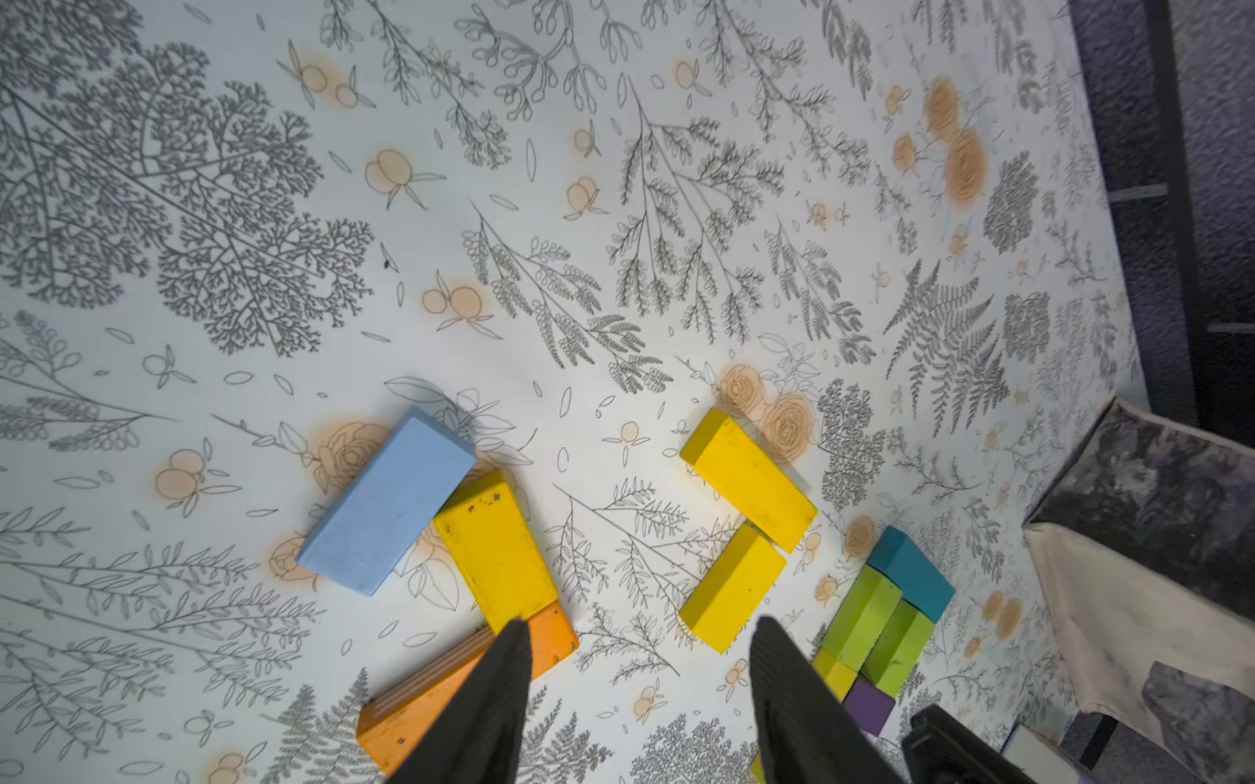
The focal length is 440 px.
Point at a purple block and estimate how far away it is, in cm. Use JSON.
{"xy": [869, 703], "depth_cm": 31.1}
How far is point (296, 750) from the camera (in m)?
0.17
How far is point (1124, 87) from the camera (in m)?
0.33
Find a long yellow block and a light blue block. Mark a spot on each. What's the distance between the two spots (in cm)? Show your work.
Long yellow block: at (481, 524), depth: about 17.4 cm
Light blue block: at (372, 524), depth: about 15.7 cm
Offset across the image: about 3.3 cm
Depth offset = 17.4 - 15.7 = 1.7 cm
Total distance = sqrt(offset across the image^2 + depth offset^2) = sqrt(3.3^2 + 1.7^2) = 3.7 cm
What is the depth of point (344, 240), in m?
0.15
